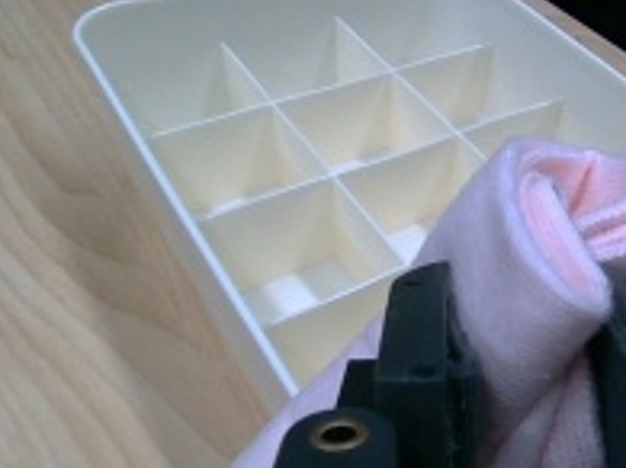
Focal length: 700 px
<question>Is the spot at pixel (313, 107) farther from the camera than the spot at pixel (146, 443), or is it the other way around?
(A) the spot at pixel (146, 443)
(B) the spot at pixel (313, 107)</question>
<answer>(B) the spot at pixel (313, 107)</answer>
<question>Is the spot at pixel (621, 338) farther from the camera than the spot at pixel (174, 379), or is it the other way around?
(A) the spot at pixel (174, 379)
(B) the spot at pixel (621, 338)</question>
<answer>(A) the spot at pixel (174, 379)</answer>
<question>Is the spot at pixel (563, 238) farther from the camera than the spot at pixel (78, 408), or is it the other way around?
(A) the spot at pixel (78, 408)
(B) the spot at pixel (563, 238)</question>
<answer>(A) the spot at pixel (78, 408)</answer>
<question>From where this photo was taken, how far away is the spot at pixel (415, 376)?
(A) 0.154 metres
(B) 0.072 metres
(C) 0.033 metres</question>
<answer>(B) 0.072 metres</answer>
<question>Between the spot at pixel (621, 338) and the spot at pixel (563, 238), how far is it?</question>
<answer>0.016 metres</answer>
